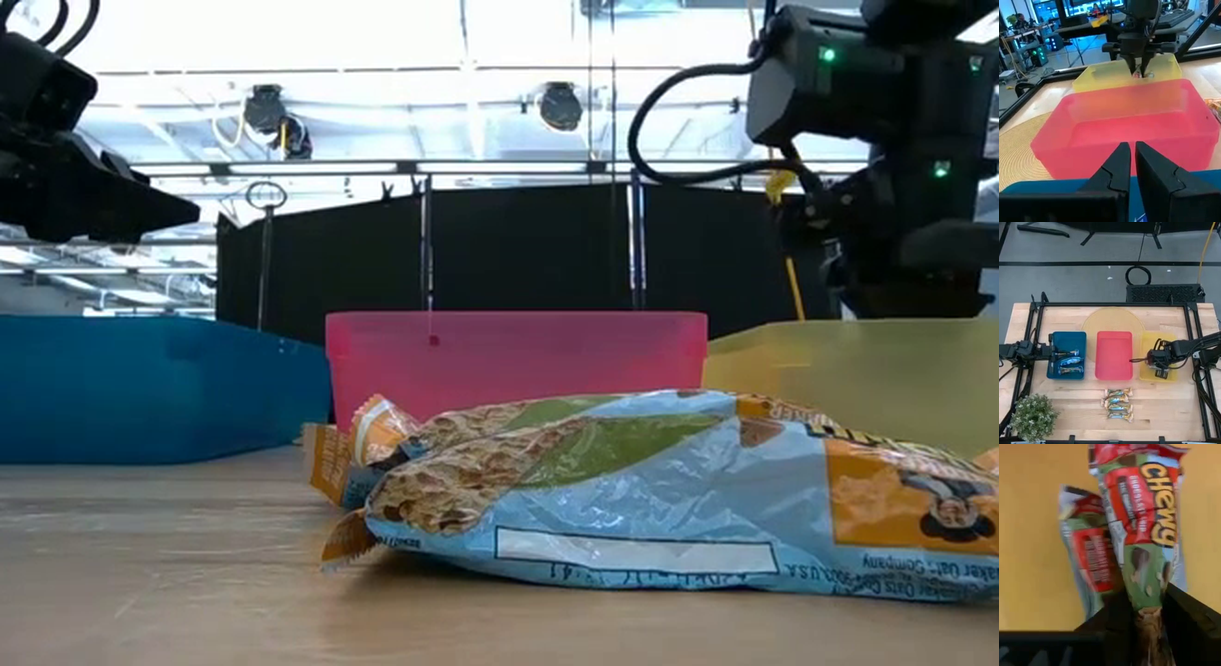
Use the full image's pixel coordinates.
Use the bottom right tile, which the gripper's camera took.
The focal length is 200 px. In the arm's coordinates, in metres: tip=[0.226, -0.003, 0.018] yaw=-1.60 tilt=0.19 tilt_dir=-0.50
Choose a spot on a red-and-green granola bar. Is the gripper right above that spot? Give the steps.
Red-and-green granola bar: pixel (1142, 512)
Where the gripper would land: (1148, 589)
Error right in the picture ≈ -0.007 m
Error up in the picture ≈ 0.041 m
Picture right, in the arm's axes = (cos(yaw), sin(yaw)) = (cos(-1.60), sin(-1.60)) = (-0.029, -1.000)
Picture up, in the arm's axes = (-sin(yaw), cos(yaw)) = (1.000, -0.029)
Move = error right × picture right + error up × picture up = -0.007 × (-0.029, -1.000) + 0.041 × (1.000, -0.029) = (0.041, 0.006) m
Goal = tip + move = (0.226, -0.003) + (0.041, 0.006) = (0.267, 0.003) m
Distance to move = √(0.041² + 0.006²) = 0.041 m
Lined up (within 0.02 m)? 0.041 ≥ 0.02, so no
